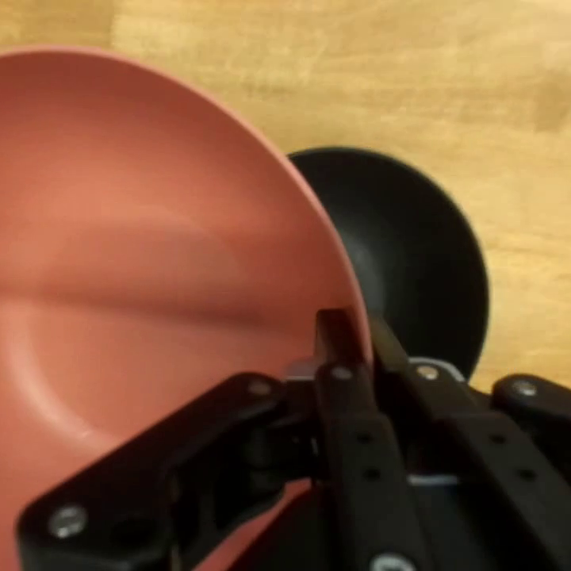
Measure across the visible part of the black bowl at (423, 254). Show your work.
Physical span ~ 14.7 cm
Edge pixels: (357, 148), (473, 371)
Span in the image = sqrt((473 - 357)**2 + (371 - 148)**2) = 251 px
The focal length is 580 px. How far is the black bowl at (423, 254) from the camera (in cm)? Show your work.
Depth = focal length * physical span / span in the image = 580 * 14.7 / 251 = 34.0 cm
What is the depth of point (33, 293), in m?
0.221
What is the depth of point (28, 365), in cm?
22.5
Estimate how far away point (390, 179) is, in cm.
32.1
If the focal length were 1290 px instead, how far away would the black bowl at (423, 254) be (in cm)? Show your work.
Depth = focal length * physical span / span in the image = 1290 * 14.7 / 251 = 75.5 cm
